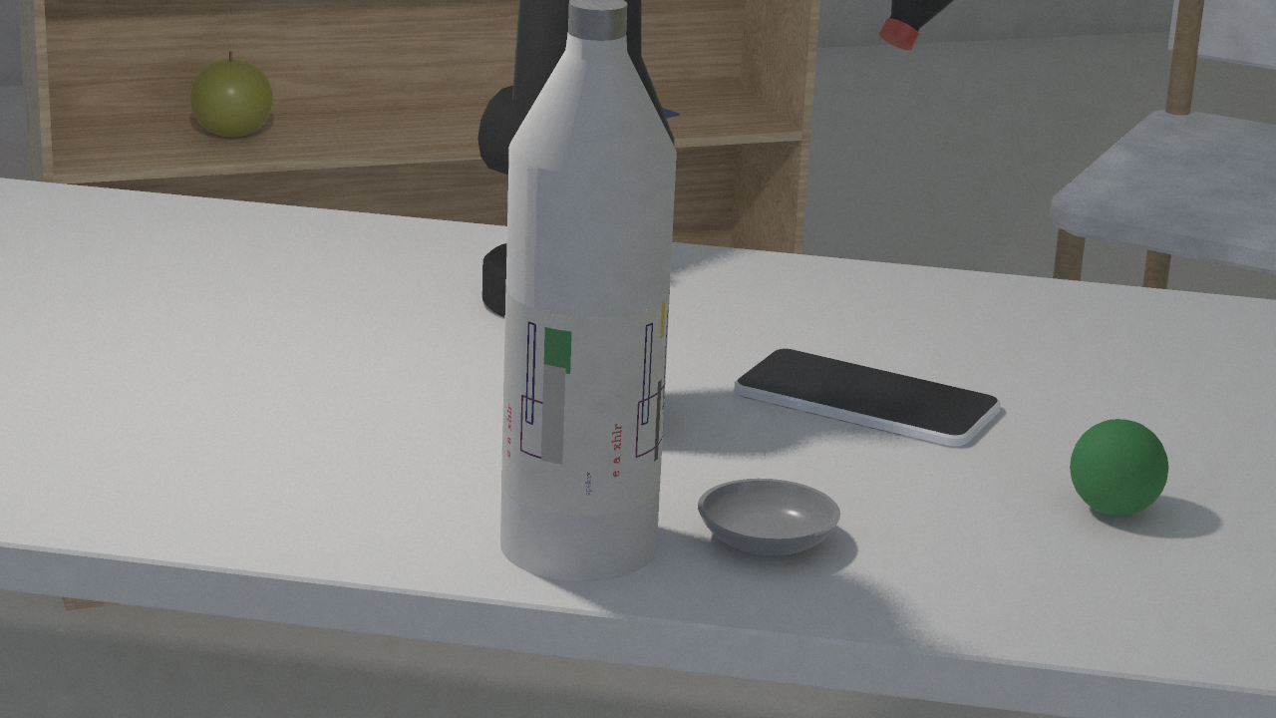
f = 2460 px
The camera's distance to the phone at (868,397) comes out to 1.57 metres.
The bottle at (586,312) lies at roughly 1.28 metres from the camera.
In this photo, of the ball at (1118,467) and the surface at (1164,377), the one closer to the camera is the ball at (1118,467).
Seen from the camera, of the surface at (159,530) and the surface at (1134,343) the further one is the surface at (1134,343).
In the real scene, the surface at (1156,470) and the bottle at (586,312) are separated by 0.36 metres, point to point.
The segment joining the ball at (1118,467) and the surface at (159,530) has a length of 0.55 metres.
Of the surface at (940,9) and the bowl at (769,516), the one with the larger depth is the surface at (940,9).
